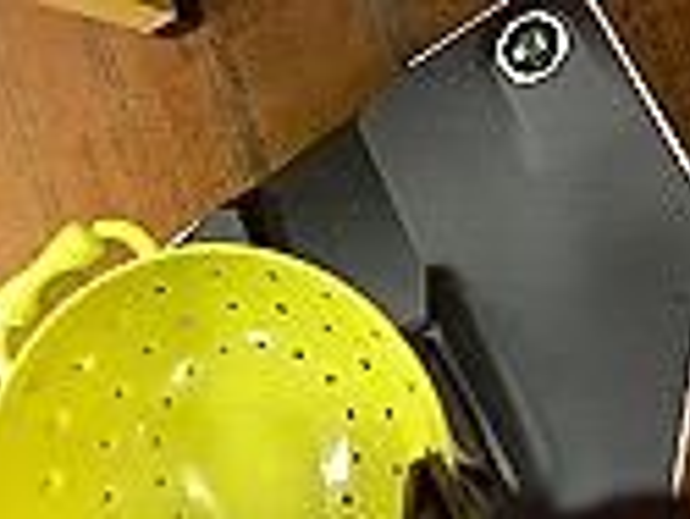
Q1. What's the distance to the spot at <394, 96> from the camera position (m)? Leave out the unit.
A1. 0.475

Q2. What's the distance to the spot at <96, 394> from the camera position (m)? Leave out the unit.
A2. 0.142

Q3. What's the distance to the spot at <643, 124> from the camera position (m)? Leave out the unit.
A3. 0.366

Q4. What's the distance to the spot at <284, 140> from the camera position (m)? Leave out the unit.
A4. 0.862

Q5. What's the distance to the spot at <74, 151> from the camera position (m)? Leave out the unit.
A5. 1.130

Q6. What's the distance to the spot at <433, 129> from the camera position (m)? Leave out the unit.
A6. 0.455

